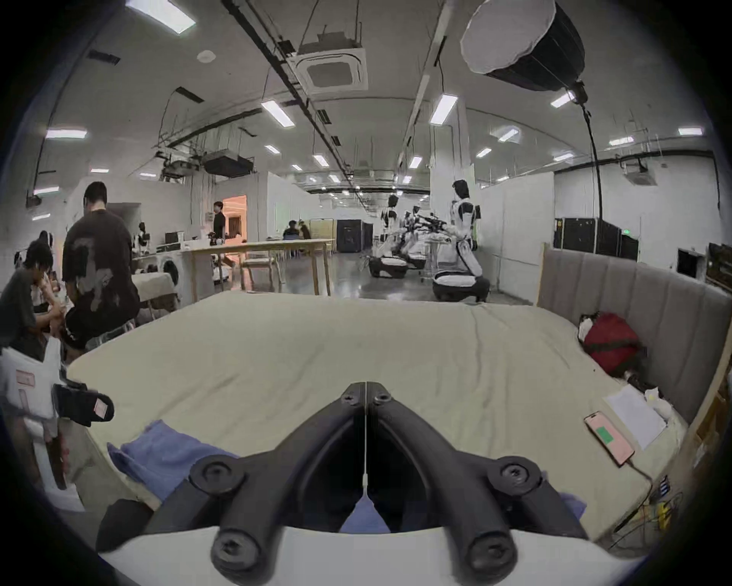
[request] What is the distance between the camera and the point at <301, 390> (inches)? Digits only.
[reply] 17.2
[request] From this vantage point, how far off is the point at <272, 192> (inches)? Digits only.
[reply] 252.2
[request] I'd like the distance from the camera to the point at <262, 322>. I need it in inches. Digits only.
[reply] 31.4
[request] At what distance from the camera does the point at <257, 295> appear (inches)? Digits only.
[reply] 46.3
